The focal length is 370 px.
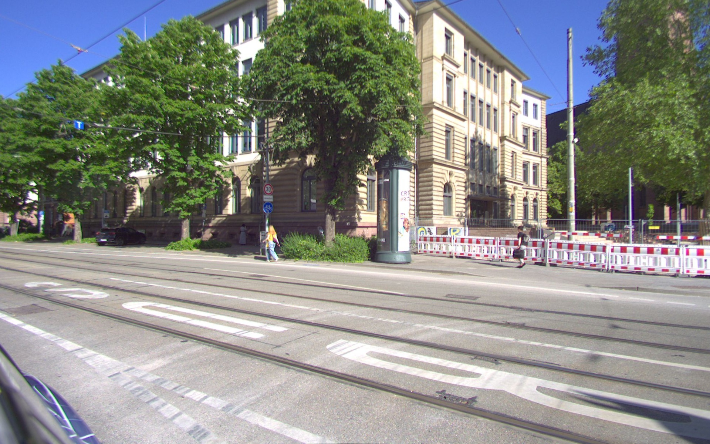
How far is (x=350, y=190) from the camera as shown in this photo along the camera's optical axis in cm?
1760

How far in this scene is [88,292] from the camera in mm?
8574

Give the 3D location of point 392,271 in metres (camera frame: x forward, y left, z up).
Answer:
(14.16, -1.64, -1.88)

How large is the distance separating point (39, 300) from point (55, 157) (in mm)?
28787

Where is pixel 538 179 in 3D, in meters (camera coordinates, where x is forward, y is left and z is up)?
(50.31, -25.77, 5.50)

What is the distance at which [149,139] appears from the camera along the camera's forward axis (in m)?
21.5

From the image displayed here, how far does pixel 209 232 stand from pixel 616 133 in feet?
99.5

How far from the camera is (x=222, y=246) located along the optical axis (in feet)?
84.2

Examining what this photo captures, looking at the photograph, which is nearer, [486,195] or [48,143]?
[48,143]

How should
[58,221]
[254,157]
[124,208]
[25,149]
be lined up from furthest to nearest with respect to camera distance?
[58,221]
[124,208]
[25,149]
[254,157]

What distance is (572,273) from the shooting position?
1337cm

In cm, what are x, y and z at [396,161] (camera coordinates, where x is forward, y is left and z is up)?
(1571, -200, 244)

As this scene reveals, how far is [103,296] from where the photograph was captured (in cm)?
795

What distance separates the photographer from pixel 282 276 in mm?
11344

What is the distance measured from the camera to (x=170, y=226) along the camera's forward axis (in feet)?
113

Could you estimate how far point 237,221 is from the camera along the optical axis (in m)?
29.6

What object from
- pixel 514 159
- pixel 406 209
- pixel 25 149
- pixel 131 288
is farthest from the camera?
pixel 514 159

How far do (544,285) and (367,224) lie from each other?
562 inches

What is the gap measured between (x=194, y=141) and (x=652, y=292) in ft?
90.3

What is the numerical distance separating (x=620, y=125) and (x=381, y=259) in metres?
18.4

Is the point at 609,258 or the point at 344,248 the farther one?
the point at 609,258

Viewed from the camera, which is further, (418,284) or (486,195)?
(486,195)

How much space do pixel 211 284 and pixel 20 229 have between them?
5724 centimetres
